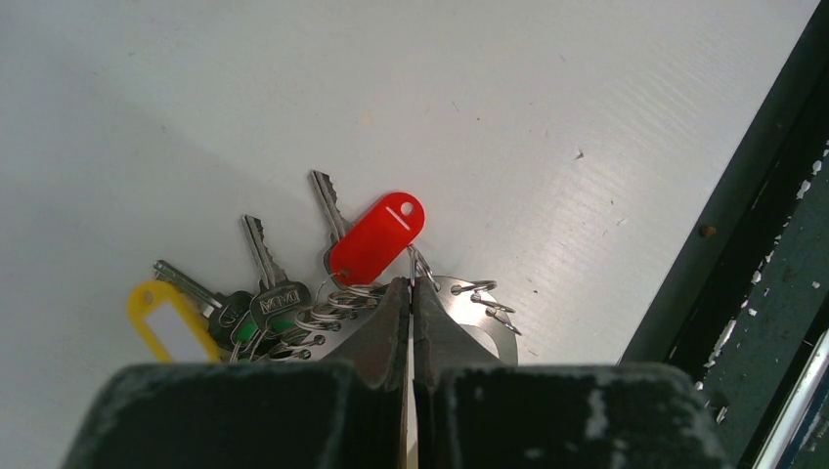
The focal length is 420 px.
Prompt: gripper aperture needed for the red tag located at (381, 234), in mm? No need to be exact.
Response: 22 millimetres.

